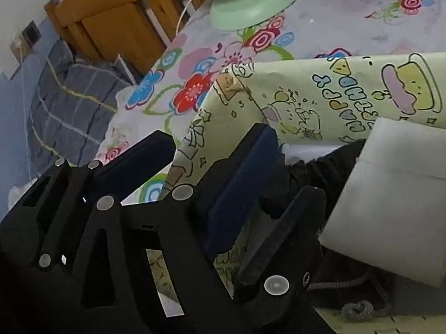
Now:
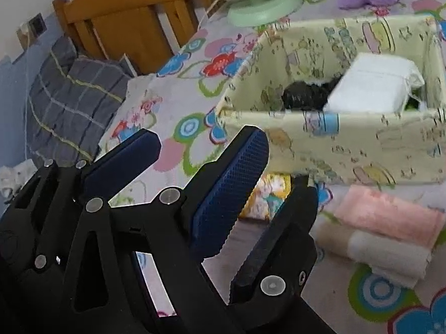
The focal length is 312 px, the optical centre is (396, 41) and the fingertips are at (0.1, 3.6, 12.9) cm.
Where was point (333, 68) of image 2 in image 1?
[337, 131]
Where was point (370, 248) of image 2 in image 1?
out of view
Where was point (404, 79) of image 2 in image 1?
out of view
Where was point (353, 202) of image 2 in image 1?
out of view
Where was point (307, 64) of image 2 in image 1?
[294, 123]
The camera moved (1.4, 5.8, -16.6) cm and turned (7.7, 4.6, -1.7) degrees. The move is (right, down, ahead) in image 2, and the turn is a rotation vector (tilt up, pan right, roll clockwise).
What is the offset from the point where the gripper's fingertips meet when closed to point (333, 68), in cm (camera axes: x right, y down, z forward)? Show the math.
Same point in image 1: (337, 131)
Lens distortion: small
Without the rotation = (337, 131) rotated by (-7.7, -4.6, 1.7) degrees = (303, 179)
Disparity in y = 179 - 68 = 111 px
Pixels from centre = 179 - 41 = 138 px
Depth = (focal length × move down - pixels from centre × move ahead) / disparity = (312 × 5.8 - 138 × (-16.6)) / 111 = (1809.6 - (-2290.8)) / 111 = 4100.4 / 111 = 36.9 cm
Right of the camera ≈ -7.6 cm
Down from the camera ≈ 3.3 cm
Offset = (right, down, depth) - fingertips = (-7.6, 3.3, 36.9) - (0.1, 3.6, 12.9) = (-7.7, -0.3, 24.0) cm
Would the fingertips close on that exact spot? no
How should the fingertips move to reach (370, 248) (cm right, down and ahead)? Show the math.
Same point in image 1: out of view, so can't triangulate
Depth by eye ≈ 20.0 cm
Right of the camera ≈ -2.0 cm
Down from the camera ≈ 15.9 cm
Offset = (right, down, depth) - fingertips = (-2.0, 15.9, 20.0) - (0.1, 3.6, 12.9) = (-2.1, 12.3, 7.1) cm
Would the fingertips close on that exact spot? no
